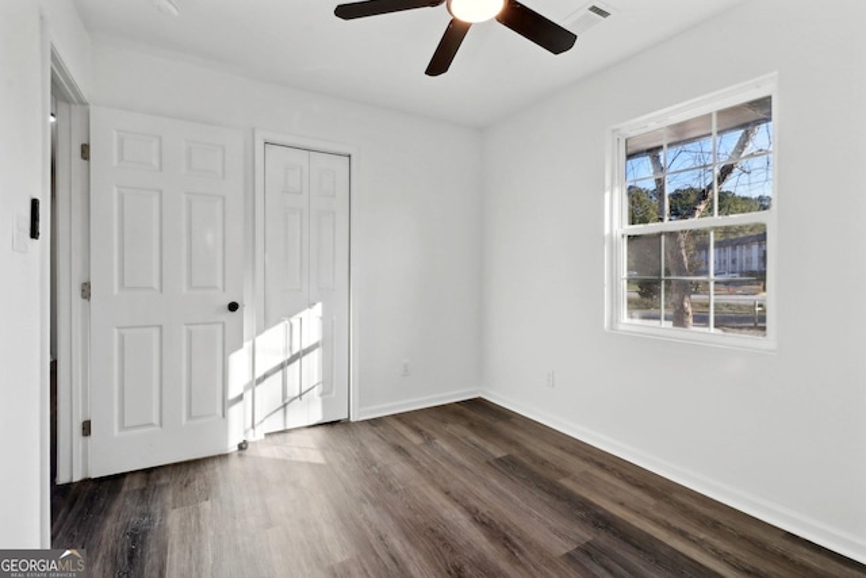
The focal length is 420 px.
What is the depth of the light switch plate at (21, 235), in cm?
141.0
